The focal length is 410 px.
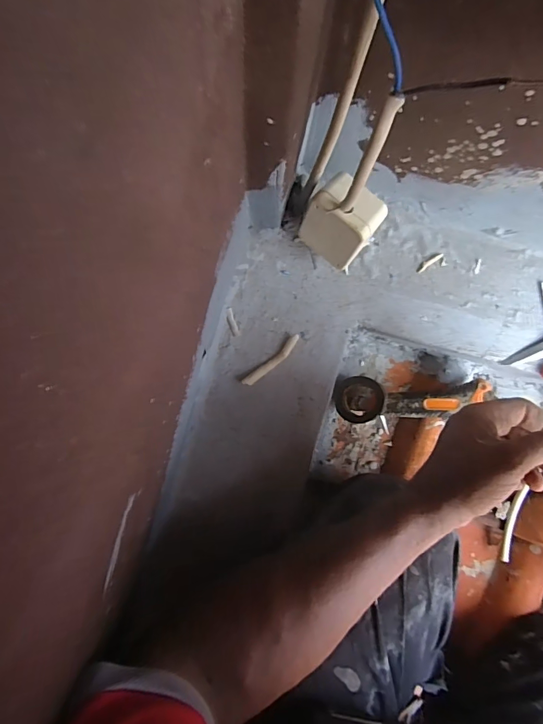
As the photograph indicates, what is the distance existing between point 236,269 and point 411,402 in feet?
0.83

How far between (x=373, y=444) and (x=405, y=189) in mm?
298

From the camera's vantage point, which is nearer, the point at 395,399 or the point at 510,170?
the point at 510,170

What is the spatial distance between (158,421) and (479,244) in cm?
36.5

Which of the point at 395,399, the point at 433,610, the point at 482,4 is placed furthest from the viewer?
the point at 395,399

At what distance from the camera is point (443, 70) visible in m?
0.26

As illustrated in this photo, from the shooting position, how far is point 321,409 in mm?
449

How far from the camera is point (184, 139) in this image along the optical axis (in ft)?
0.55

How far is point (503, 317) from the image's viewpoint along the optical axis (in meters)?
0.44

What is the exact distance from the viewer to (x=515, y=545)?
52.3 cm

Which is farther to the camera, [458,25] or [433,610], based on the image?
[433,610]

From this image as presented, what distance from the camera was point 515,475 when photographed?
0.31m

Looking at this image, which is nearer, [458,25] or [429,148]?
[458,25]

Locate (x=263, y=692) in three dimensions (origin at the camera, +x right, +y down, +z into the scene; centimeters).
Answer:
(-0.6, 24.5, 30.5)

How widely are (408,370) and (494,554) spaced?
0.27 meters

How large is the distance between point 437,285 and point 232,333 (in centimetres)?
22.1

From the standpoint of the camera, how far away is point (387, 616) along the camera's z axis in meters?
0.35

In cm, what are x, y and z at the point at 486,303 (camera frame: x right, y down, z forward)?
(22.7, -6.2, 43.4)

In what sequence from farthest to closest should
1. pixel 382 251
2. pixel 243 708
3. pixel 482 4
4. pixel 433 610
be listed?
pixel 382 251, pixel 433 610, pixel 243 708, pixel 482 4

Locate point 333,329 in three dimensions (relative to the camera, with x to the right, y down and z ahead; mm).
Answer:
(65, -34, 435)

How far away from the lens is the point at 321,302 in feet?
1.41

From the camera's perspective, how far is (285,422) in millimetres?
447

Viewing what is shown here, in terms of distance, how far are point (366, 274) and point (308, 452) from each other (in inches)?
7.92
